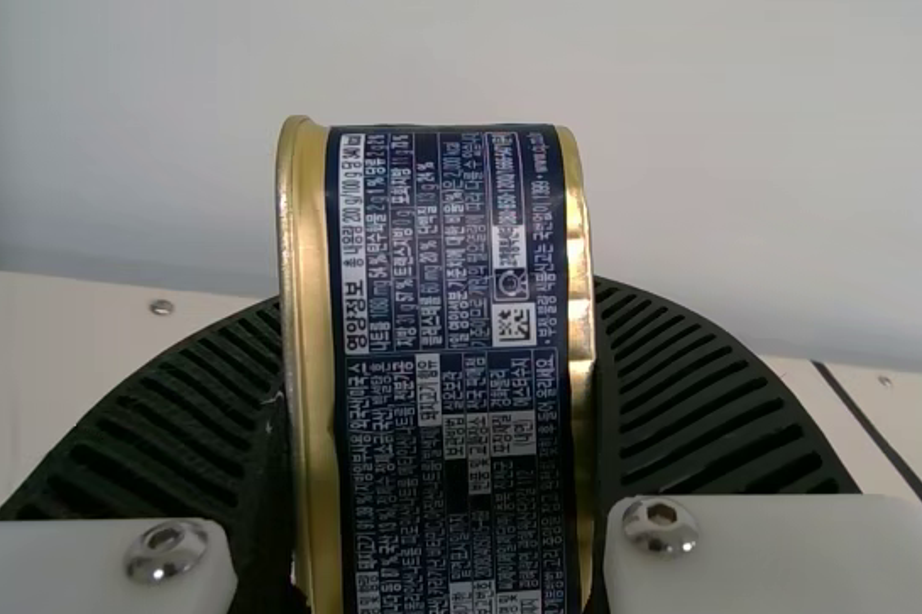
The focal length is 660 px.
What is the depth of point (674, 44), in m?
0.483
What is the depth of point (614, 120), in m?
0.508
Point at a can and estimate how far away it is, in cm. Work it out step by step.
Pixel: (459, 393)
Opposite edges: (290, 396), (590, 378)
Span in the image = √((590 − 290)² + (396 − 378)²) = 301 px
True span ≈ 4.5 cm
Depth = focal length × true span / span in the image = 660 × 4.5 / 301 = 9.9 cm
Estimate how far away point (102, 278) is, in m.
0.463
